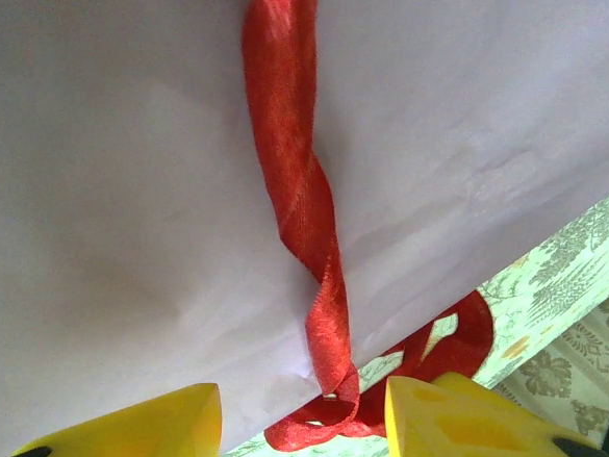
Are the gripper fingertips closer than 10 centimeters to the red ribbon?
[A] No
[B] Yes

B

